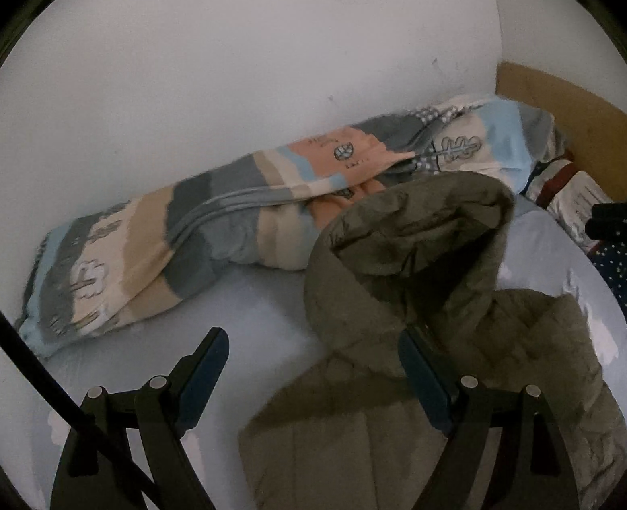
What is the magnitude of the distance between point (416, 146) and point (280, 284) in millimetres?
407

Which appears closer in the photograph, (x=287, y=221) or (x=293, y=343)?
(x=293, y=343)

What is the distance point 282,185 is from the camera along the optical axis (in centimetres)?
42.1

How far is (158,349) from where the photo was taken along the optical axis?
1.111ft

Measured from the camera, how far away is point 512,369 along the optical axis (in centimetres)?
20.2

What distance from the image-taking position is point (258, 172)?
0.472 m

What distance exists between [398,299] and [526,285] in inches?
10.50

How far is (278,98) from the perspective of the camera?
0.652m

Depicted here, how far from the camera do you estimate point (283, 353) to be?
0.326 m

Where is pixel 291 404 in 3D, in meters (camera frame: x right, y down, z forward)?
(-0.023, 0.159, 0.229)

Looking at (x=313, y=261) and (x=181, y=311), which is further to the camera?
(x=181, y=311)

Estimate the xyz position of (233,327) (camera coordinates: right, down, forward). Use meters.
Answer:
(-0.127, 0.113, 0.364)

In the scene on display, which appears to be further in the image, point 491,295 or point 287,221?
point 287,221

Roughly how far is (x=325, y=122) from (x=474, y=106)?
47.3cm

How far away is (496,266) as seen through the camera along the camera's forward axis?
275mm

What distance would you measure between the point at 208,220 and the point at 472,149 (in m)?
0.563

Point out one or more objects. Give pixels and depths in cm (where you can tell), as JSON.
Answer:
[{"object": "olive-green quilted jacket", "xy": [416, 397]}, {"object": "brown board", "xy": [573, 127]}, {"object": "white wall", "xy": [235, 75], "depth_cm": 56.9}, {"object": "pale blue bed sheet", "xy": [251, 308], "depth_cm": 38.7}, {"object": "rolled patterned quilt", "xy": [219, 212], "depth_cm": 38.0}]

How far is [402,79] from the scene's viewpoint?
0.675 m
